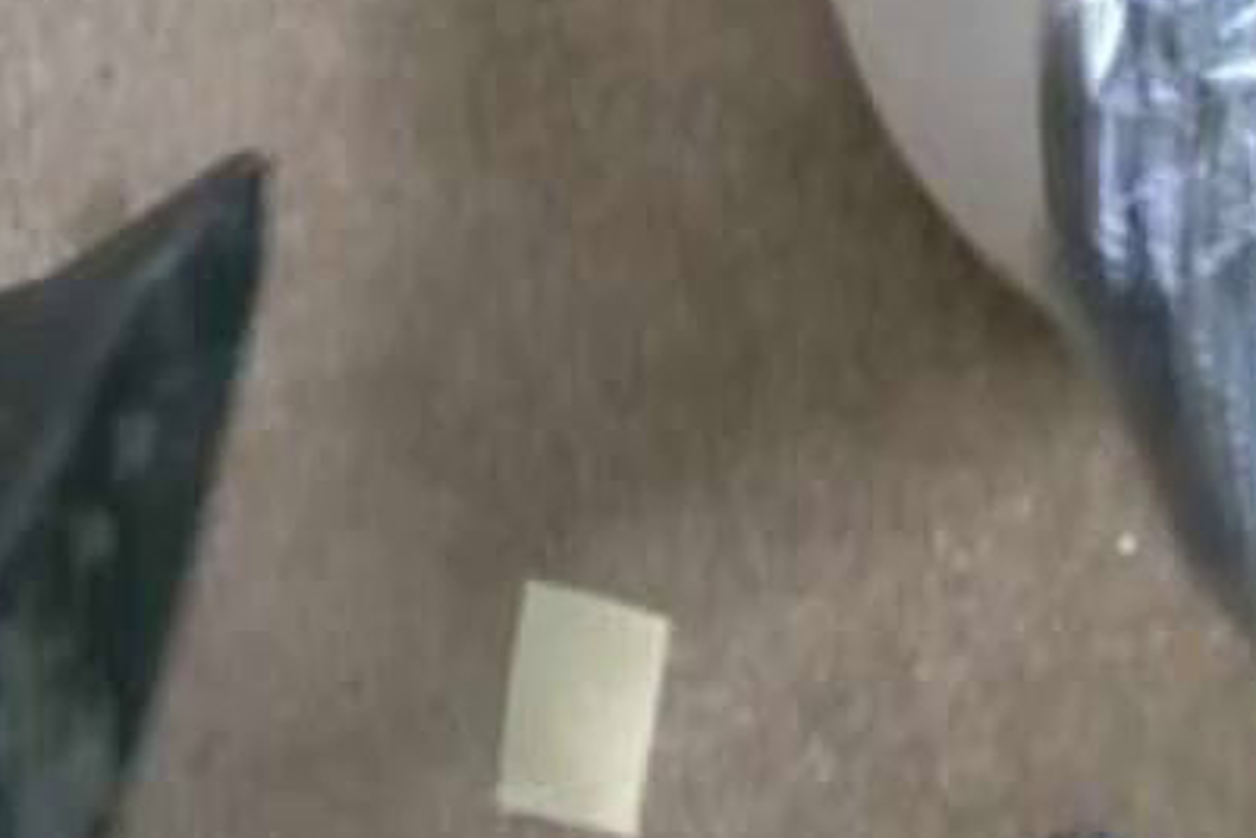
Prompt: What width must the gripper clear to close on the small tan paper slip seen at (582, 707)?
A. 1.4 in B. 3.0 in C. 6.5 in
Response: A

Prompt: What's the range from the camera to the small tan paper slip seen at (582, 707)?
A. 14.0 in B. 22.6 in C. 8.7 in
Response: A

